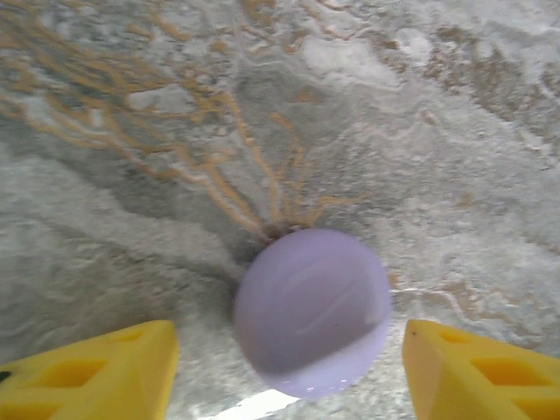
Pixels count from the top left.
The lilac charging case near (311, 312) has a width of five centimetres.
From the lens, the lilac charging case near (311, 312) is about nine centimetres away.
